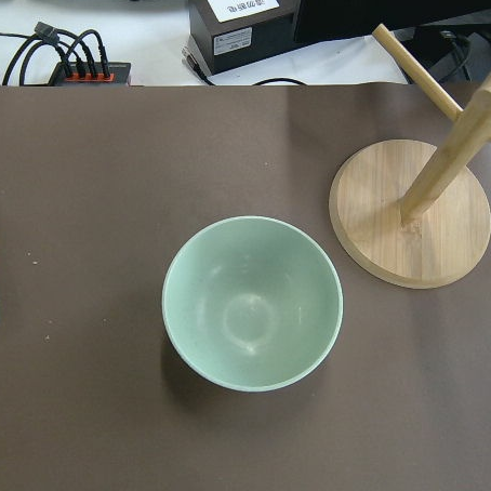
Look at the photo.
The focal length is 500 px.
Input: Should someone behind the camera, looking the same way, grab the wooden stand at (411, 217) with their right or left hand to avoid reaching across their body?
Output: right
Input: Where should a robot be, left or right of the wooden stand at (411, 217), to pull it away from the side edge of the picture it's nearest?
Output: left
